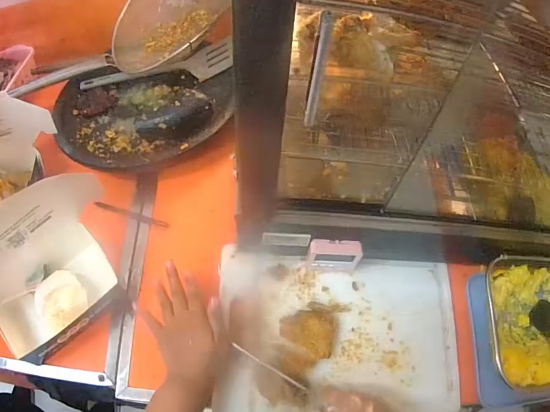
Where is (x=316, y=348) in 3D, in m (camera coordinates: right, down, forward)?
(0.057, 0.186, 0.489)

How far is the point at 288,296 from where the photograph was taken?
519 millimetres

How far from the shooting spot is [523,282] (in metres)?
0.543

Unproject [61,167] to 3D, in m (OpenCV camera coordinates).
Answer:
(-0.355, -0.075, 0.587)

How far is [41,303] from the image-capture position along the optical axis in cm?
45.1

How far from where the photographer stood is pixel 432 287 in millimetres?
552

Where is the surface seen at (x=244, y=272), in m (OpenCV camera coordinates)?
(-0.043, 0.093, 0.536)

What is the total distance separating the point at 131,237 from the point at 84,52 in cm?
75.1

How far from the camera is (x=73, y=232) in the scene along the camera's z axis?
513 mm

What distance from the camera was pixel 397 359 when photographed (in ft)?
1.606

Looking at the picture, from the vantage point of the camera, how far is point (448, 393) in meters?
0.467

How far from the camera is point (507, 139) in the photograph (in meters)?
0.619

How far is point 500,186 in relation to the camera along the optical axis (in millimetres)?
636
